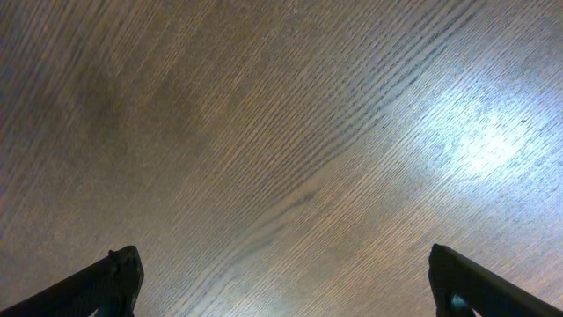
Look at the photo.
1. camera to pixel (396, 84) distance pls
Maybe 19.5 cm.
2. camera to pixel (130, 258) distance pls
Maybe 9.1 cm.
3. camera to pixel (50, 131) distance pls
Maybe 19.8 cm.
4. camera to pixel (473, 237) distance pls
Maybe 23.9 cm.
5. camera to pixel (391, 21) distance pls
Maybe 18.2 cm.
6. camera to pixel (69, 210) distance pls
Maybe 21.8 cm.
